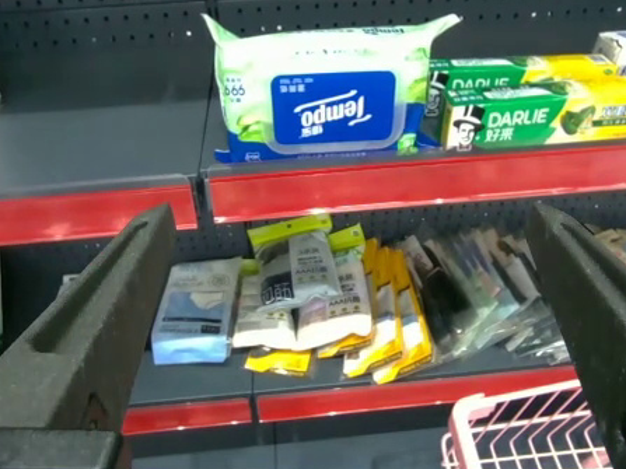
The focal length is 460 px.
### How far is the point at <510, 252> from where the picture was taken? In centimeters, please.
It's roughly 98.5 centimeters from the lens.

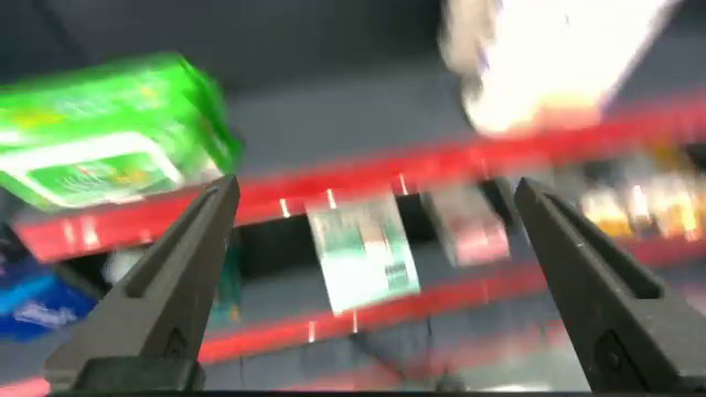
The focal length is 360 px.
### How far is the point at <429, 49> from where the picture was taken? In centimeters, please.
It's roughly 50.4 centimeters from the lens.

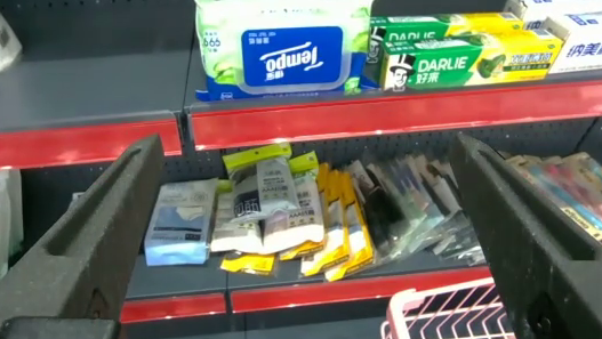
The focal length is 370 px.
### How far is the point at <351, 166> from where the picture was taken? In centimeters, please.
It's roughly 93.6 centimeters from the lens.

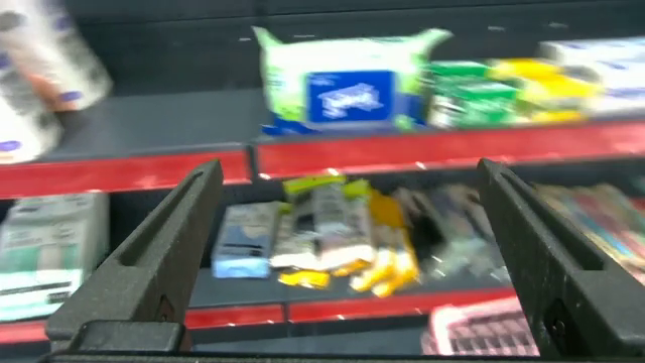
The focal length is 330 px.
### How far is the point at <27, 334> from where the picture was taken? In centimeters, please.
It's roughly 65.3 centimeters from the lens.

